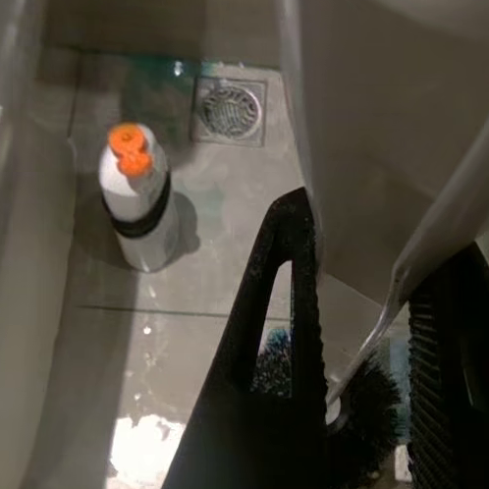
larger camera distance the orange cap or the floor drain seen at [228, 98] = floor drain
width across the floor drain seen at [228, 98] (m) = 0.094
